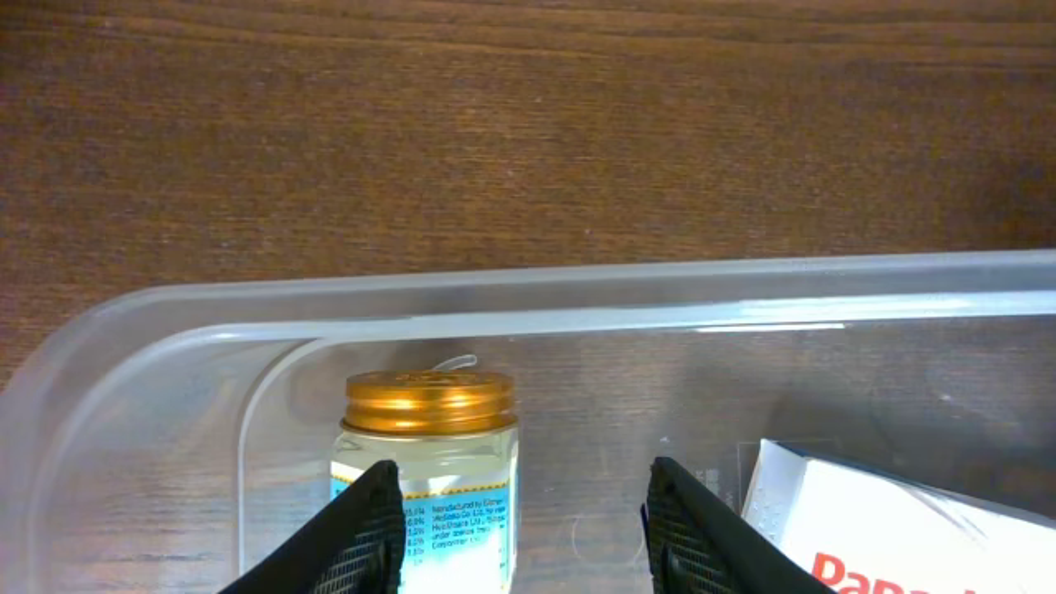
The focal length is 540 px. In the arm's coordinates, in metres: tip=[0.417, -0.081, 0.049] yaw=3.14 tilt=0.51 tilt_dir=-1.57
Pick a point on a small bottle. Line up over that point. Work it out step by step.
Small bottle: pixel (431, 419)
Where the gripper would land: (527, 457)
Error right in the picture ≈ -0.019 m
Error up in the picture ≈ 0.009 m
Picture right, in the arm's axes = (cos(yaw), sin(yaw)) = (cos(3.14), sin(3.14)) = (-1.000, 0.002)
Picture up, in the arm's axes = (-sin(yaw), cos(yaw)) = (-0.002, -1.000)
Move = error right × picture right + error up × picture up = -0.019 × (-1.000, 0.002) + 0.009 × (-0.002, -1.000) = (0.019, -0.009) m
Target = tip + move = (0.417, -0.081) + (0.019, -0.009) = (0.436, -0.090) m
Distance to move = √(0.019² + (-0.009)²) = 0.021 m
Lined up before the move (within 0.02 m)? 0.021 ≥ 0.02, so no
